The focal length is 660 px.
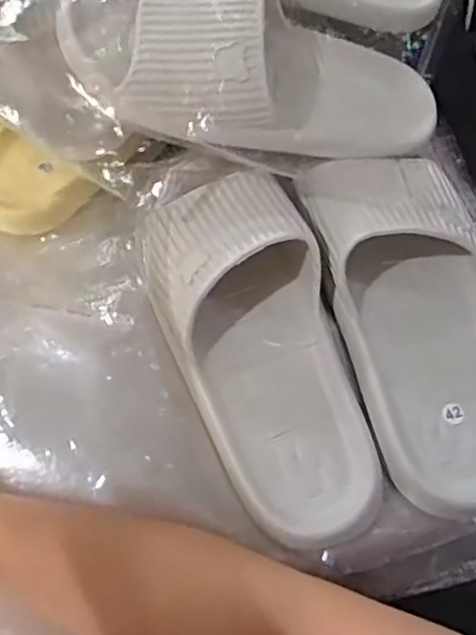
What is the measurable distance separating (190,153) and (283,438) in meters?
0.190

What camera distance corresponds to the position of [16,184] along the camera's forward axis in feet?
1.545

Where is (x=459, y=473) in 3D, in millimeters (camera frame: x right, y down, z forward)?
(132, 92, 407)

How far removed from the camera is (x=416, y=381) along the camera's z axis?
425 mm

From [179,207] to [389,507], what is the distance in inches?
9.02

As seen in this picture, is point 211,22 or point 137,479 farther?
point 137,479

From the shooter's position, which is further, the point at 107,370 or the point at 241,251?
the point at 107,370

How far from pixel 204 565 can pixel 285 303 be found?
0.535ft

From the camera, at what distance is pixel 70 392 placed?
1.429 feet

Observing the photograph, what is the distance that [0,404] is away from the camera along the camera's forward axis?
42.1cm

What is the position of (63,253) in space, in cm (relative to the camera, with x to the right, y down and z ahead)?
(-12.1, -4.5, 45.6)

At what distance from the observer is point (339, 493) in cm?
39.5

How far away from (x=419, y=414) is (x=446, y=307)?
0.241 ft

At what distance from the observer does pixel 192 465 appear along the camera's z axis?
434 mm

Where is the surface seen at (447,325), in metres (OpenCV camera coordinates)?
(0.136, 0.005, 0.435)

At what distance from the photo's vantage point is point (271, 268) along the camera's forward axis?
447mm

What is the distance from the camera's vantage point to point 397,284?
0.448 m

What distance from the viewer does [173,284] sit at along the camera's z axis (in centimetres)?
41.1

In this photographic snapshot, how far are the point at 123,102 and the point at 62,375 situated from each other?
0.587 ft

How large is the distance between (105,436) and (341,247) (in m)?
0.193
